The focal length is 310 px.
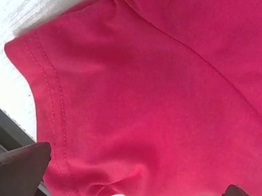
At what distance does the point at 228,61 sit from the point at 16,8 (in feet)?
0.419

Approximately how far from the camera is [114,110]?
0.671ft

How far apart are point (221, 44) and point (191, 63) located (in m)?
0.021

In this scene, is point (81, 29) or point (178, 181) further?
point (178, 181)

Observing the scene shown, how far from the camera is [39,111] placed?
205 mm

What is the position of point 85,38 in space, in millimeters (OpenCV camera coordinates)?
(-26, -34, 181)

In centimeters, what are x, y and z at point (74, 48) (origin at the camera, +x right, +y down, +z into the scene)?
(-3.3, -2.9, 18.3)

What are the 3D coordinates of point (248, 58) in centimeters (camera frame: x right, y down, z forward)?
(7.2, -2.4, 19.3)

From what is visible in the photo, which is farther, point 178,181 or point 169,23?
point 178,181

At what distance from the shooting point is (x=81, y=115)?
20.4 centimetres

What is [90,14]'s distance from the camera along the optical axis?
0.577 feet

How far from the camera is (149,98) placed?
0.666 ft

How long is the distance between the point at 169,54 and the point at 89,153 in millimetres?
86

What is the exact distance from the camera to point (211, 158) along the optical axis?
23.0cm

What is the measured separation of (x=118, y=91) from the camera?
0.199 metres

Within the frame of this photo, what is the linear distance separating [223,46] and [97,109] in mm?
87

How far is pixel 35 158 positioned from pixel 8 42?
0.083 meters

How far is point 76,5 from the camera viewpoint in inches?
7.03

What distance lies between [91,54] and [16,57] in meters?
0.045

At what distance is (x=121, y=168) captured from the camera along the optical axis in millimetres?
223
